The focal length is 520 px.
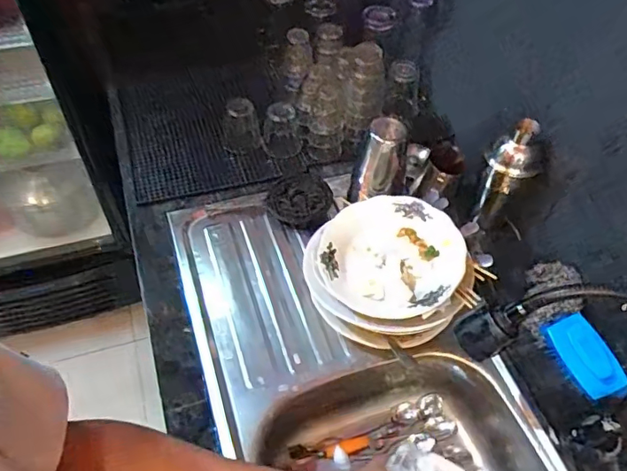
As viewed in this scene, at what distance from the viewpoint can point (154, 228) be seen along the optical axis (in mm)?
807

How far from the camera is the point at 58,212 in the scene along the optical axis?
1.359m

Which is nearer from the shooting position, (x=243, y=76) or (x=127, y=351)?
(x=243, y=76)

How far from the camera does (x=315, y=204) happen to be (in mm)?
845

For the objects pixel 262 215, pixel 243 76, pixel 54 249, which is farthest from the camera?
pixel 54 249

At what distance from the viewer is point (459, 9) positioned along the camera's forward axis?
940 mm

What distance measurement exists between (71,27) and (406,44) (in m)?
0.891

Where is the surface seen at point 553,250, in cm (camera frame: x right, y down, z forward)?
(36.3, 2.2, 79.3)

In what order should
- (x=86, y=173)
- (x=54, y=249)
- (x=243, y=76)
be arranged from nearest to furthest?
1. (x=243, y=76)
2. (x=86, y=173)
3. (x=54, y=249)

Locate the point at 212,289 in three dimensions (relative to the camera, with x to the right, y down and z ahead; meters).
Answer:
(-0.149, 0.080, 0.770)

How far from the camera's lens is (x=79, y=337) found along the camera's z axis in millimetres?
1564

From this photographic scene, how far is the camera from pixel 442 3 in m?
0.948

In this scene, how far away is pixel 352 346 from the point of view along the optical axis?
70.5cm

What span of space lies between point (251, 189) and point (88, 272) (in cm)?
81.3

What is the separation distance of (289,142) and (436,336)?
44.1 cm

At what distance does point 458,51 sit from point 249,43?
1.496 ft

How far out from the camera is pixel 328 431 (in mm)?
750

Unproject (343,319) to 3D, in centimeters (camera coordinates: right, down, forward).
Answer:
(3.7, 10.6, 66.0)

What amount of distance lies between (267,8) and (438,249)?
2.250 feet

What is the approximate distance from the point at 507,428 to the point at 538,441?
0.431 ft

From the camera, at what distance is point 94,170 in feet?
4.235

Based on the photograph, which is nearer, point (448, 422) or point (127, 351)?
point (448, 422)

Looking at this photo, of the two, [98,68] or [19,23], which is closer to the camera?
[19,23]
